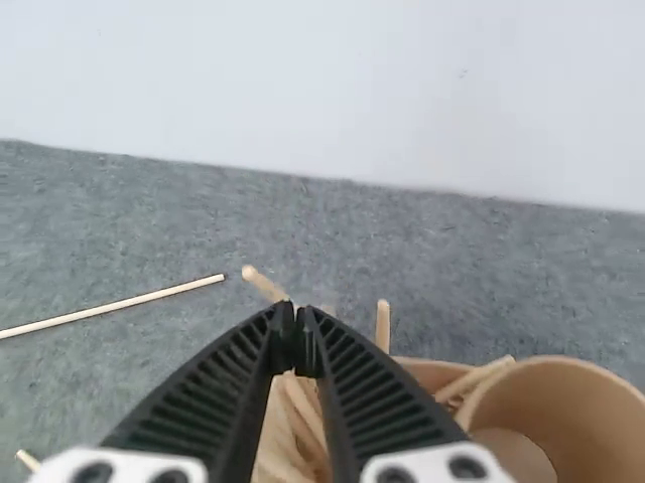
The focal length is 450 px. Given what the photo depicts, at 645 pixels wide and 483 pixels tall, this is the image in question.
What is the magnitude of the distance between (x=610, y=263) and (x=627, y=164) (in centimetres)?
8.9

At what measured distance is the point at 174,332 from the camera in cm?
35.7

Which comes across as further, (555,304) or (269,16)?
(555,304)

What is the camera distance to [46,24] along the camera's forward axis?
33.1 cm

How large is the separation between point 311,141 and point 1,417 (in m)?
0.313

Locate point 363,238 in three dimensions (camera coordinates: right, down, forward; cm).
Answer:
(2.9, -0.3, 41.6)

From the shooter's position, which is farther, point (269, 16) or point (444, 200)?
point (444, 200)

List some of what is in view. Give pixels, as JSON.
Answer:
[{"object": "brown paper cup", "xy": [548, 396]}]

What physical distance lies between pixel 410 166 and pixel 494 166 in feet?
0.239

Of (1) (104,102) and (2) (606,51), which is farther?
(1) (104,102)

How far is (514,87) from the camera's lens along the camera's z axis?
0.335 m

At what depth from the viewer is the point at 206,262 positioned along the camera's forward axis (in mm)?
394

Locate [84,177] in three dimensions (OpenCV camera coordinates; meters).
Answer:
(-0.236, -0.061, 0.435)

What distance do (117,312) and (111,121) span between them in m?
0.171

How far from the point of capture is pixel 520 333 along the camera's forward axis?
373mm

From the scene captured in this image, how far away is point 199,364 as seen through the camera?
0.335 feet

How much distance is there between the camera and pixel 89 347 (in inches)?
13.65

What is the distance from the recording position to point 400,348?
0.361 meters
